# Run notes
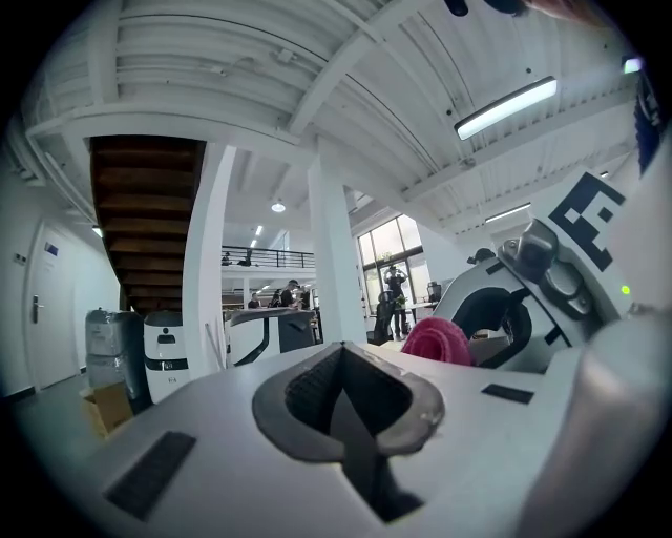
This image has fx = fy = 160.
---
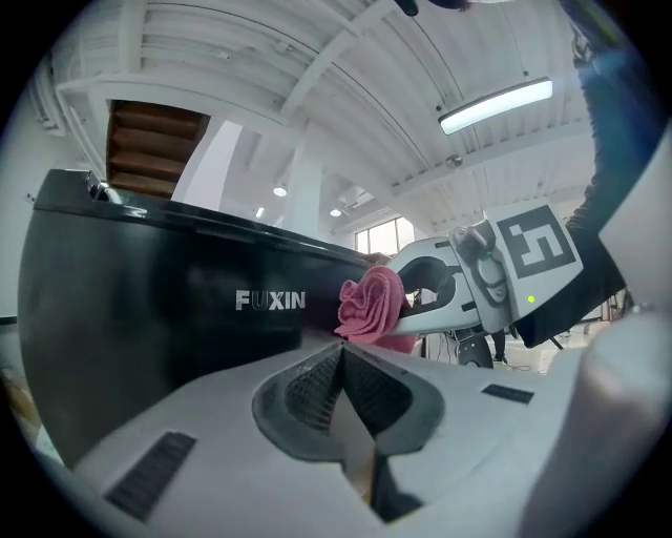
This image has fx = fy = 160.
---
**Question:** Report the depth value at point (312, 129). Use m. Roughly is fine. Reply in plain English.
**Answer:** About 1.4 metres from the camera.

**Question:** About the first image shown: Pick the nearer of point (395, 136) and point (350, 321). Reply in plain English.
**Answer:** Point (350, 321), I think.

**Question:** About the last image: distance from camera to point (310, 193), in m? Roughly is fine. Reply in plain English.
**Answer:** Roughly 1.3 metres.

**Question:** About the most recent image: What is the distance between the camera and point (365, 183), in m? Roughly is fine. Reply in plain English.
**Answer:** It's about 2.0 metres away.

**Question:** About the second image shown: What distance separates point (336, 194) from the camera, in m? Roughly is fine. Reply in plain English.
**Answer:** Approximately 6.6 metres.

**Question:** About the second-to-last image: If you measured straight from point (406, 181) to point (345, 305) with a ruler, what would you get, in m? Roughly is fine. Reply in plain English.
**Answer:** Estimated: 2.1 metres.

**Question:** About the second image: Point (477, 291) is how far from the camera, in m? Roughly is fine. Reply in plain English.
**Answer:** I'd estimate 0.1 metres.

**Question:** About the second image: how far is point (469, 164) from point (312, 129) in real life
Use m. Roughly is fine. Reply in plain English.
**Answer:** Roughly 2.0 metres in a straight line.

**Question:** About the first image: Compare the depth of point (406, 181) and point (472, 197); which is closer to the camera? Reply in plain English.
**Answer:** Closer: point (406, 181)

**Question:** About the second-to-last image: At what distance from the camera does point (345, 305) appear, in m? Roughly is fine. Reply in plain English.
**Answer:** It's about 1.0 metres away.

